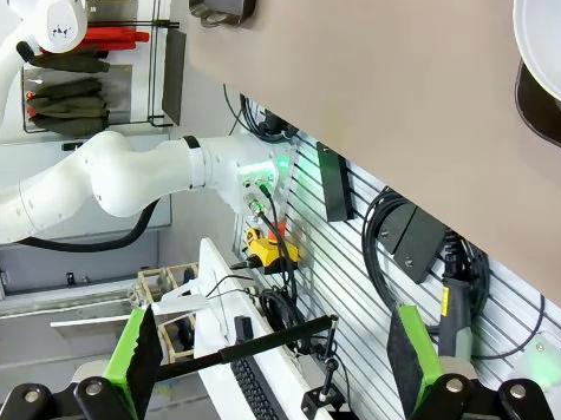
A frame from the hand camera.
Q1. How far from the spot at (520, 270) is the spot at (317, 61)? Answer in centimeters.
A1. 35 centimeters

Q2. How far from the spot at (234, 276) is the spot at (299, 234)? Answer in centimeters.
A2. 28 centimeters

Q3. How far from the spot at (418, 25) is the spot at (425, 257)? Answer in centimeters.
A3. 33 centimeters

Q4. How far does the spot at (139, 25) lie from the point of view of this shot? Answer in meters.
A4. 4.02 meters

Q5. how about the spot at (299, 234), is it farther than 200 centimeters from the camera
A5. no

